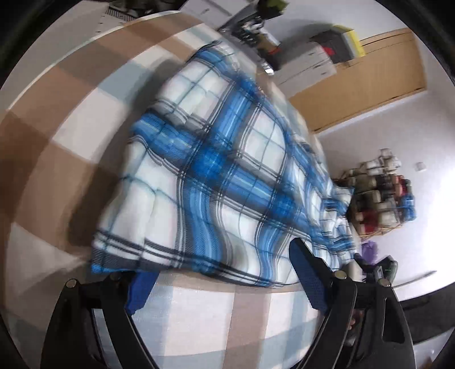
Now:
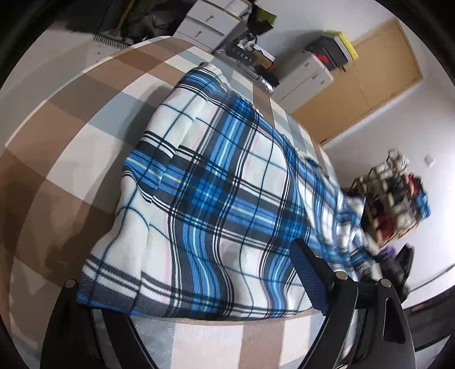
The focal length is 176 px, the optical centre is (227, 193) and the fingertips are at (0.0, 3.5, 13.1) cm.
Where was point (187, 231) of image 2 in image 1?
[194, 194]
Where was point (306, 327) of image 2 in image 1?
[290, 304]
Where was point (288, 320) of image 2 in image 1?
[275, 293]
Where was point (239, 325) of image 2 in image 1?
[231, 292]
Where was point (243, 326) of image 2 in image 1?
[234, 294]
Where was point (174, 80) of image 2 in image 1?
[184, 54]
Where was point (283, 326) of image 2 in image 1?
[270, 298]
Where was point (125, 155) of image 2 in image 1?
[133, 120]
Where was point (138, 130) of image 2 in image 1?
[145, 97]
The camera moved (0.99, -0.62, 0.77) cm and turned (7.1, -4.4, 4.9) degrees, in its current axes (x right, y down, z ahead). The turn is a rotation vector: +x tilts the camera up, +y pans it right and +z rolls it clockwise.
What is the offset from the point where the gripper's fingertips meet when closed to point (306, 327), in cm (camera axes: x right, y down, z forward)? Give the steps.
Match in image 1: (290, 304)
Lens distortion: too large to triangulate
Depth ≈ 16.4 cm
Right of the camera ≈ 10.4 cm
Down from the camera ≈ 17.7 cm
From the fingertips = (right, down, depth) - fingertips = (10.4, 17.7, 16.4) - (0.0, 3.5, 13.1) = (10.4, 14.2, 3.3) cm
Between the fingers? no
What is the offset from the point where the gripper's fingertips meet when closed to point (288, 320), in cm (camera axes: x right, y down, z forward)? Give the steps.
Match in image 1: (275, 293)
Lens distortion: too large to triangulate
Depth ≈ 14.9 cm
Right of the camera ≈ 6.8 cm
Down from the camera ≈ 14.1 cm
From the fingertips = (right, down, depth) - fingertips = (6.8, 14.1, 14.9) - (0.0, 3.5, 13.1) = (6.8, 10.6, 1.8) cm
Between the fingers? no
